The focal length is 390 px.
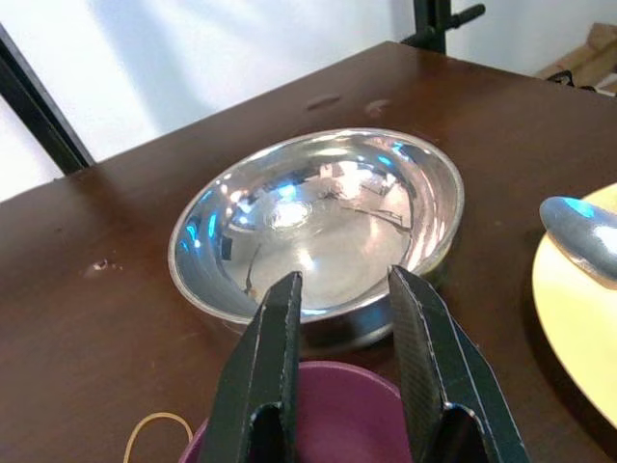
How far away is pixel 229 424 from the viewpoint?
64 millimetres

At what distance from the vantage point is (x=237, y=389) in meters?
0.07

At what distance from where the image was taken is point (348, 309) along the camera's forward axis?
18.1 centimetres

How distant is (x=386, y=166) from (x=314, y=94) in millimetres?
327

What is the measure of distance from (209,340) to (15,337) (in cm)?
18.3

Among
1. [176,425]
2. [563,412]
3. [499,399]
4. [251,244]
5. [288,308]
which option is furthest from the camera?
[251,244]

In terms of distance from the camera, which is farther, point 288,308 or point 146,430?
point 146,430

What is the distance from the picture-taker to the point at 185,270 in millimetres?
235

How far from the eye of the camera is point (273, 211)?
0.977 ft

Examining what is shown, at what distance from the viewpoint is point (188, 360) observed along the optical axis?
0.27 m

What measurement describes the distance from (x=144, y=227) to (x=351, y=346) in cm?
28.9

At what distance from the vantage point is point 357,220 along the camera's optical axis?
0.29 m

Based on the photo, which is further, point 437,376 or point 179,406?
point 179,406

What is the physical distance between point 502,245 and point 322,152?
14.3 cm

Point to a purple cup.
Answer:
(336,424)

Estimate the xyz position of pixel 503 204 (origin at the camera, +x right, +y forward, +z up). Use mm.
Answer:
(147, 297, 18)

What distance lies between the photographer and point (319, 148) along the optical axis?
0.971ft

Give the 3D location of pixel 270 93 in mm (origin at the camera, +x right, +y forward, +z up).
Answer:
(-62, 613, 211)
